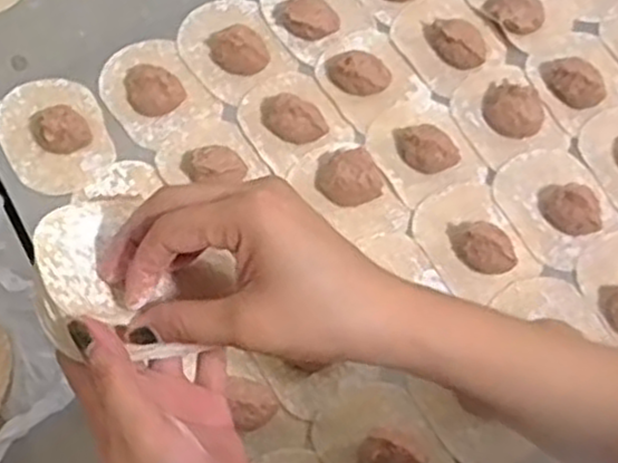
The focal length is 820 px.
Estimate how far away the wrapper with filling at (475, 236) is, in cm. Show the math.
Edges: (426, 198), (495, 303)
Real span ≈ 8.7 cm
Span in pixels = sqrt((495 - 426)^2 + (303 - 198)^2) = 126 px
Depth = focal length * real span / span in pixels = 820 * 8.7 / 126 = 56.6 cm
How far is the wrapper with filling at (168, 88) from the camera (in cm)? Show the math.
Edges: (119, 50), (182, 130)
Real span ≈ 7.3 cm
Span in pixels = sqrt((182 - 119)^2 + (130 - 50)^2) = 102 px
Depth = focal length * real span / span in pixels = 820 * 7.3 / 102 = 58.7 cm
